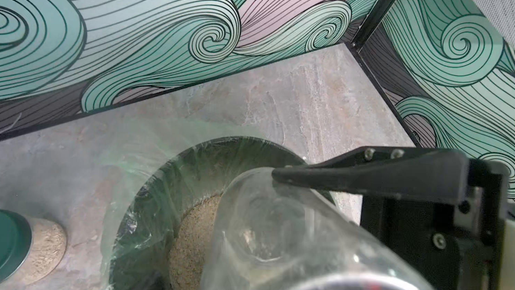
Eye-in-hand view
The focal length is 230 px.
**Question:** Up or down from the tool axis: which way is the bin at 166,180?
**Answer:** Down.

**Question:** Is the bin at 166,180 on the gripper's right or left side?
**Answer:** Left.

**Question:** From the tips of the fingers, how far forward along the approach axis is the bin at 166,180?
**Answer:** 115mm.

